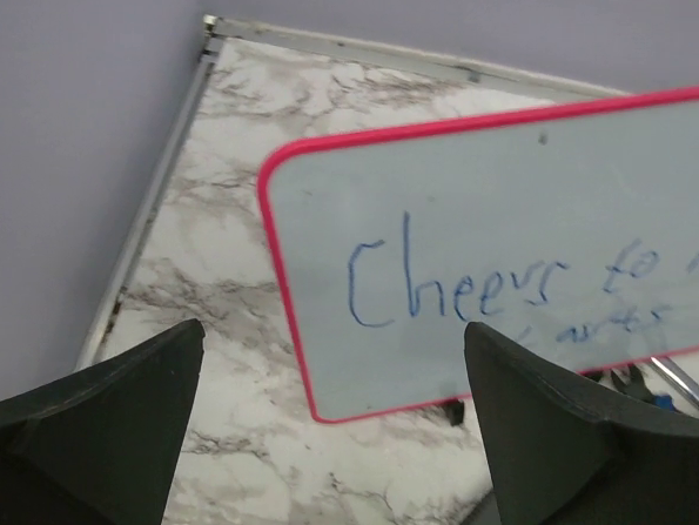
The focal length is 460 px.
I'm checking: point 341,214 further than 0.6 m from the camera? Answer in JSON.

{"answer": false}

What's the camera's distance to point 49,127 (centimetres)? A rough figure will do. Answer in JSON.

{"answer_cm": 38}

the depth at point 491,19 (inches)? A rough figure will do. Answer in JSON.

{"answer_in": 21}

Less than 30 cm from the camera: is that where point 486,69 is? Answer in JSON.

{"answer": false}

